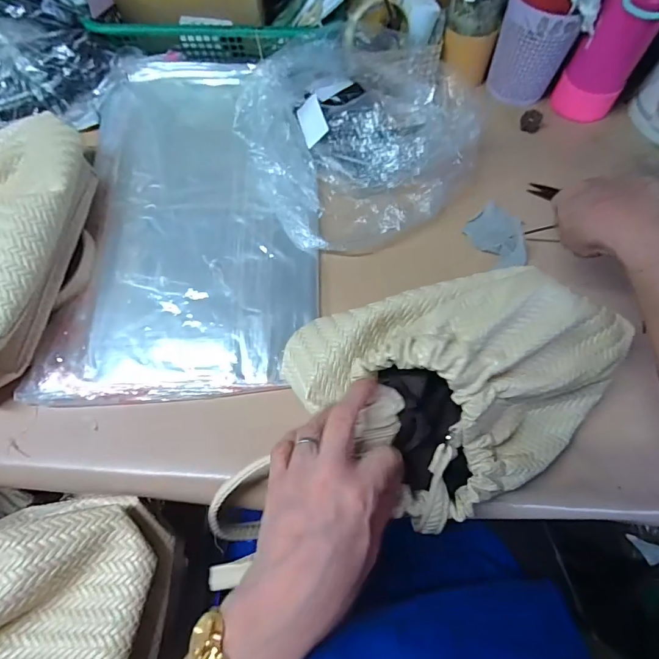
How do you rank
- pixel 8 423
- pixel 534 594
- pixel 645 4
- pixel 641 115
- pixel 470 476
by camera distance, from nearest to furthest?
pixel 534 594, pixel 470 476, pixel 8 423, pixel 645 4, pixel 641 115

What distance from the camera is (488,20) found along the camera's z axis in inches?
20.90

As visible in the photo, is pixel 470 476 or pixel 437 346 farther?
pixel 470 476

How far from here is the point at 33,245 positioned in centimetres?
38.5

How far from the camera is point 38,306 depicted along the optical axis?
40.7 cm

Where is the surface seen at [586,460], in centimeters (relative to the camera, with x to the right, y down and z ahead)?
(23.3, 11.9, 37.6)

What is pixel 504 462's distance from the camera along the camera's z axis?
0.335 meters

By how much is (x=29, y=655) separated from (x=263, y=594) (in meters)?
0.240

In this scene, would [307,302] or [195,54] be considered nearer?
[307,302]

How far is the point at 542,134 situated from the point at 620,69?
104mm

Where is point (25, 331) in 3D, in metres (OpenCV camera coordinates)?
(-0.290, 0.001, 0.395)

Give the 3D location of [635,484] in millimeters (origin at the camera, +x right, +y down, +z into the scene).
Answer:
(275, 139, 372)

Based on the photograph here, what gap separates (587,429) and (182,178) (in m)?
0.518

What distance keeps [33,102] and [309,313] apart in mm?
466

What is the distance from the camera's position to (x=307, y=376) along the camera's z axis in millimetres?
370

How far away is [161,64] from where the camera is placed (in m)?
0.573

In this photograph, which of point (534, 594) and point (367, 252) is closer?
point (534, 594)

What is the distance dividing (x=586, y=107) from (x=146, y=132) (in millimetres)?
583

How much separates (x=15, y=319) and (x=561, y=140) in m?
0.688

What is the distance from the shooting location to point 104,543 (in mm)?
354

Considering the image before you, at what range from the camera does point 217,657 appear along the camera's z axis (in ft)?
0.730

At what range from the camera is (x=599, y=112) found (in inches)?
21.84

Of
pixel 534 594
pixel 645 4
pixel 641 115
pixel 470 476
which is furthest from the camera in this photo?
pixel 641 115
